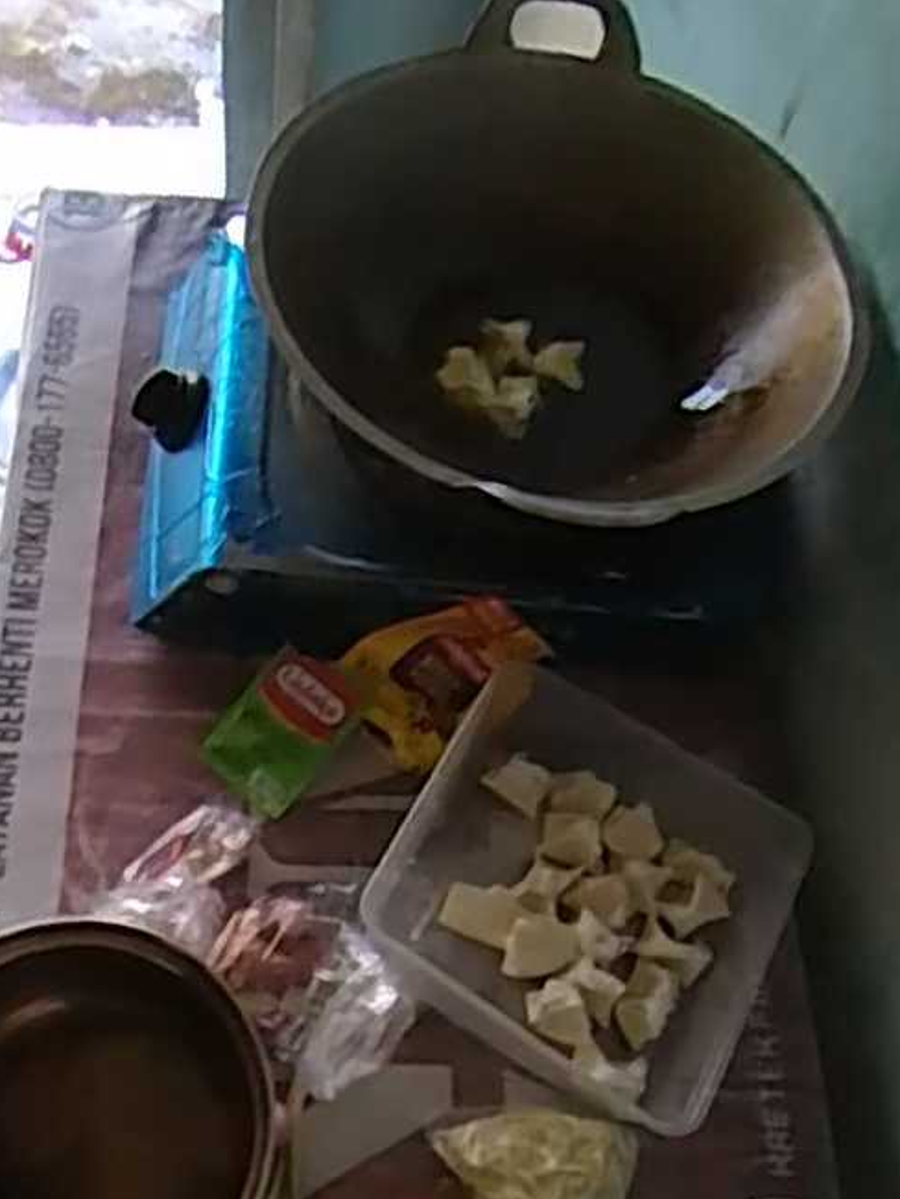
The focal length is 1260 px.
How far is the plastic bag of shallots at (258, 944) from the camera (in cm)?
67.8
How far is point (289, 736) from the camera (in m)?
0.75
